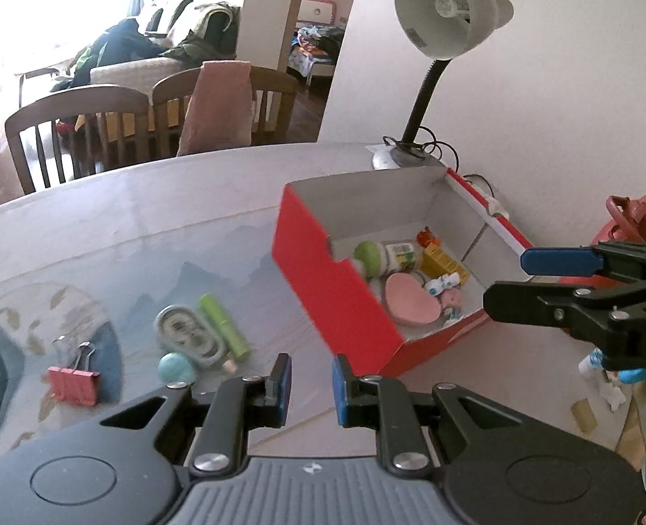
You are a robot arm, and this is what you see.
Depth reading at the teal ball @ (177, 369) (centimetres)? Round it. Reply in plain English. The teal ball @ (177, 369) sits 27 centimeters from the camera.
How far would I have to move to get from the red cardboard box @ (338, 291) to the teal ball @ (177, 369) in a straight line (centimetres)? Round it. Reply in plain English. The real-world distance between the red cardboard box @ (338, 291) and the teal ball @ (177, 369) is approximately 16 centimeters.
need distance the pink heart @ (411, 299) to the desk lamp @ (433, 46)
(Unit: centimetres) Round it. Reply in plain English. The vector from the pink heart @ (411, 299) to the desk lamp @ (433, 46) has a length of 35 centimeters.
